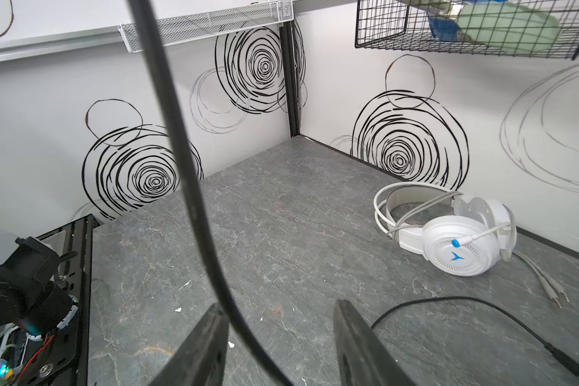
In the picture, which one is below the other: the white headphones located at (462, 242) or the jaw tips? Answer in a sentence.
The jaw tips appear below the white headphones located at (462, 242) in the picture.
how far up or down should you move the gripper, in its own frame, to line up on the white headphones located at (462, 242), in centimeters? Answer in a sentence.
The up/down offset of the white headphones located at (462, 242) from the tool axis, in the end effector's frame, is 10.8 cm down.
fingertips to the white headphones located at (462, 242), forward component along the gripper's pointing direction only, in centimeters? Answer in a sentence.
Moving straight along its axis, the tool tip reaches the level of the white headphones located at (462, 242) after 16.5 cm.
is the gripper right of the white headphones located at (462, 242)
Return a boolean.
false
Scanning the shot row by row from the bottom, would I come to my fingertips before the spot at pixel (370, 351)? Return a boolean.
False.
